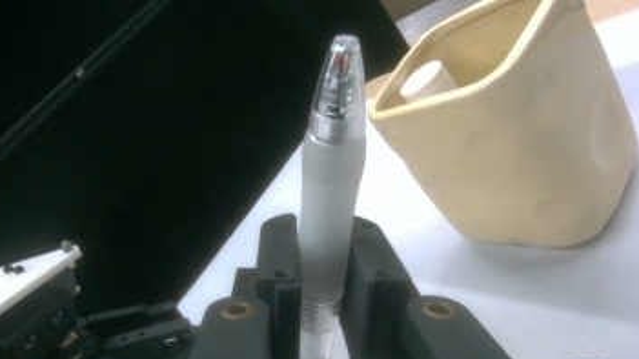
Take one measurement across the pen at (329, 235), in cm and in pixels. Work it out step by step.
Actual size ≈ 1.1 cm
Edges: (300, 234), (351, 237)
Apparent size = √((351 - 300)² + (237 - 234)²) = 51 px
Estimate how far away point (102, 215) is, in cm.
115.3
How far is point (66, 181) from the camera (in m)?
1.107
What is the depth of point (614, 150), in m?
0.186
